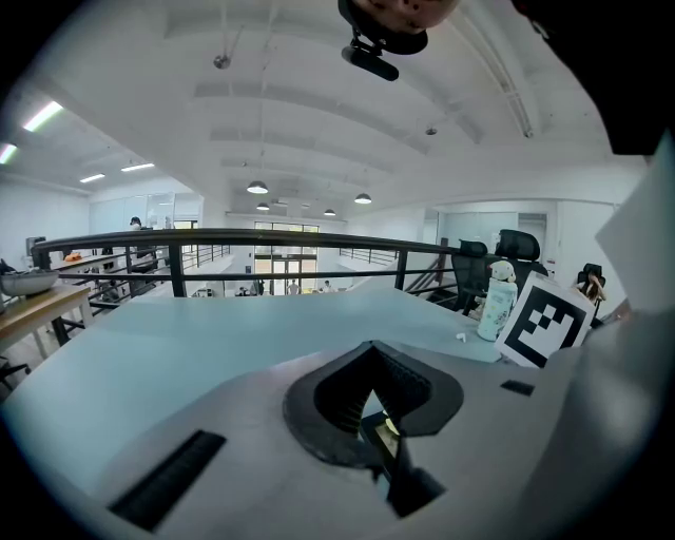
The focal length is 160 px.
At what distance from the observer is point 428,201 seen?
13.152ft

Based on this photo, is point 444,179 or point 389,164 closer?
point 444,179

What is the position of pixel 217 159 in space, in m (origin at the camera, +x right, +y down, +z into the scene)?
(-3.687, -3.348, 3.785)

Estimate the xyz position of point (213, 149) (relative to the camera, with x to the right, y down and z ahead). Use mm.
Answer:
(-3544, -3416, 3338)

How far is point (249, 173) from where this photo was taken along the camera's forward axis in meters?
4.832

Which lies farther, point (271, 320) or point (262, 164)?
point (262, 164)

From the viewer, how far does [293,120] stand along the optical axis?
296.3cm

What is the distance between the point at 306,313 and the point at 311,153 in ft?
17.139

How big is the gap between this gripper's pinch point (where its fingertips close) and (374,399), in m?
0.186

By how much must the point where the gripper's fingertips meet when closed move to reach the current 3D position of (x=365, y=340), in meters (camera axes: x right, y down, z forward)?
(0.069, 0.131, 0.252)

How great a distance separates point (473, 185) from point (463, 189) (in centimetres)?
27.2

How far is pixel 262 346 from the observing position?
306 mm

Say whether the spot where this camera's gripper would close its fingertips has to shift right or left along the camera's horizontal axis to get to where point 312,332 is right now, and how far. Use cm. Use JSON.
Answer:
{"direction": "left", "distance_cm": 6.3}

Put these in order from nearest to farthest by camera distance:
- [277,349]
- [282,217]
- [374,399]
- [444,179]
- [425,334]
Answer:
[374,399]
[277,349]
[425,334]
[444,179]
[282,217]

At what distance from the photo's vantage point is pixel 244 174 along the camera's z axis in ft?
15.850

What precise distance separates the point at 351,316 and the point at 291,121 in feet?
14.940

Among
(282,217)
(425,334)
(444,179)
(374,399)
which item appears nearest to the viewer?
(374,399)

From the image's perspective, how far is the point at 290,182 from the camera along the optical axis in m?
5.674

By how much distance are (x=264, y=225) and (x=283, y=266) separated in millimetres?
1945

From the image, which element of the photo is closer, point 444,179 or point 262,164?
point 444,179

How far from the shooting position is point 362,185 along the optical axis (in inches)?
236.51

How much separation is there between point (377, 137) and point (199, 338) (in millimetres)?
5024

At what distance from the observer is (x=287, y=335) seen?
0.359 m

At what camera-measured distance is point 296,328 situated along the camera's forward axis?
1.306 feet

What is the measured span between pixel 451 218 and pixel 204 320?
6.494 meters

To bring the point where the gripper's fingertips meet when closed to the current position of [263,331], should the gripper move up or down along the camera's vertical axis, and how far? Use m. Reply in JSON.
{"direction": "down", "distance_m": 0.115}

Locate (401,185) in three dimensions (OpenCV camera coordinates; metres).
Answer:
(2.320, -2.771, 4.891)
